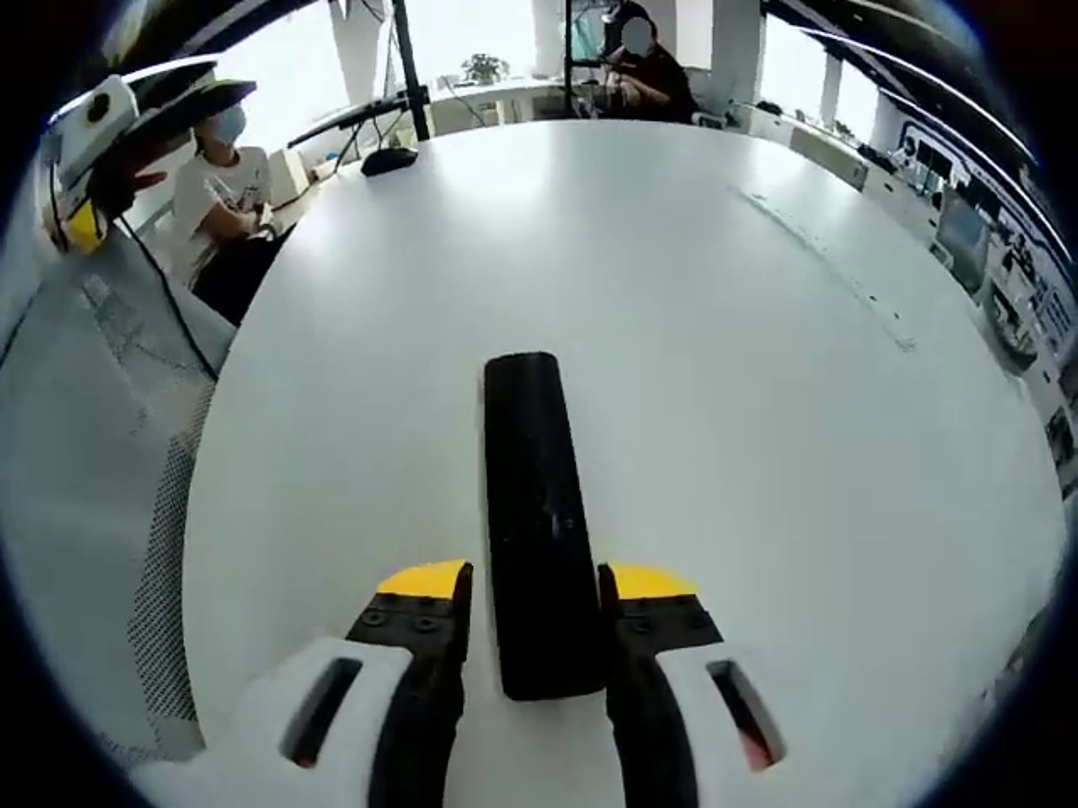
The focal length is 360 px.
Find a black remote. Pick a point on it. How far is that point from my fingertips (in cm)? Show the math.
Where the fingertips would meet: pixel (564, 548), depth ~ 12.8 cm
Black remote: pixel (536, 529), depth ~ 11.4 cm
Forward = object depth - fingertip depth = 11.4 - 12.8 = -1.4 cm
Right of the fingertips ~ -1.1 cm
Down from the fingertips ~ -1.3 cm
Straight-line distance = sqrt(forward**2 + right**2 + down**2) = sqrt((-1.4)**2 + (-1.1)**2 + (-1.3)**2) = 2.2 cm
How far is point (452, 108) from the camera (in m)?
2.138
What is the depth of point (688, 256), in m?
0.247
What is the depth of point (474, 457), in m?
0.163
